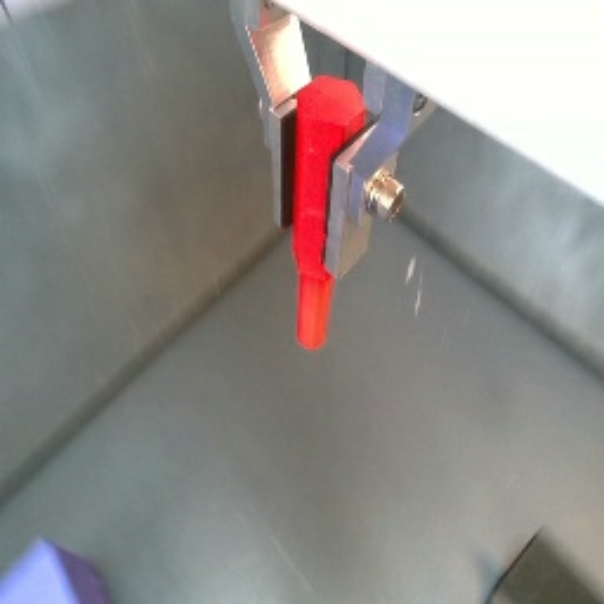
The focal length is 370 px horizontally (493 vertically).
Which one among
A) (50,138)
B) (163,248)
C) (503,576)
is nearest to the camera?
(503,576)

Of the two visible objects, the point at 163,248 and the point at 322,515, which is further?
the point at 163,248

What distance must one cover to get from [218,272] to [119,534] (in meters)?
0.175

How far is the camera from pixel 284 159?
0.131 meters

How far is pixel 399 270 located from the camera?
0.360m

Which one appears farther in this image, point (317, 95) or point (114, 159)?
point (114, 159)

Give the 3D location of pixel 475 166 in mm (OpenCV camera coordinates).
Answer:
(172, -99, 349)

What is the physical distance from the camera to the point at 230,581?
0.789 feet

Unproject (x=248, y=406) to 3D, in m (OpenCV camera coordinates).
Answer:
(-0.037, 0.061, 0.296)

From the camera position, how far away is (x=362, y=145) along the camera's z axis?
0.111 metres

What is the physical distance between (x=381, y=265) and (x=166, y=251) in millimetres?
200

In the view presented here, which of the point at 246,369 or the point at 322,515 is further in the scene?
the point at 246,369

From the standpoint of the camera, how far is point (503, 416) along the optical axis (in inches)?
11.47

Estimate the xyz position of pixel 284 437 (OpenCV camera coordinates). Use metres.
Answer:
(-0.008, 0.077, 0.285)

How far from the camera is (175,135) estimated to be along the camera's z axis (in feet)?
1.031

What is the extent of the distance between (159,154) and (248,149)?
8.4 centimetres

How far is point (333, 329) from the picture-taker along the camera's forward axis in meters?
0.329

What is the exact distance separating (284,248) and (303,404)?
128 mm

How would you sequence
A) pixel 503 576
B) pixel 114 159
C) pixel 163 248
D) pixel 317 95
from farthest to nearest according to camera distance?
pixel 163 248
pixel 114 159
pixel 503 576
pixel 317 95

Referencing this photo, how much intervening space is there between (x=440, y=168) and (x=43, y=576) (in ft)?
1.273

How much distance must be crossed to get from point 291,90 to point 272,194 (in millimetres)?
250

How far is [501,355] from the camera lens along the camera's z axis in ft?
1.039

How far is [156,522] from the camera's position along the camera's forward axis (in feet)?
0.842
